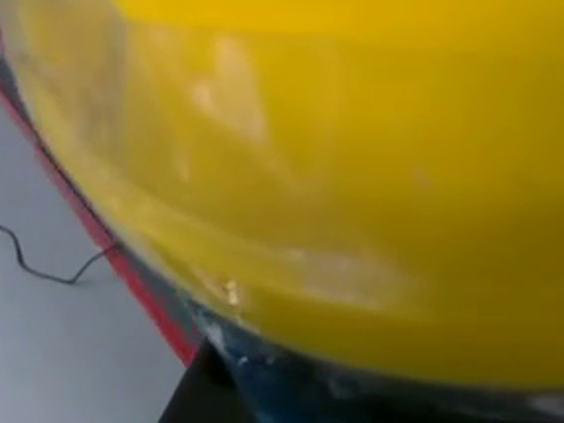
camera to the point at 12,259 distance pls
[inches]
61.2 inches
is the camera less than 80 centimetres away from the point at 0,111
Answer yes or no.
No
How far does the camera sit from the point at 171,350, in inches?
52.2 inches
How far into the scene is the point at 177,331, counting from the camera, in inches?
50.6 inches
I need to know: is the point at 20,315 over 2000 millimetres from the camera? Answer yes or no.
No
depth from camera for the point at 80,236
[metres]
1.546 metres
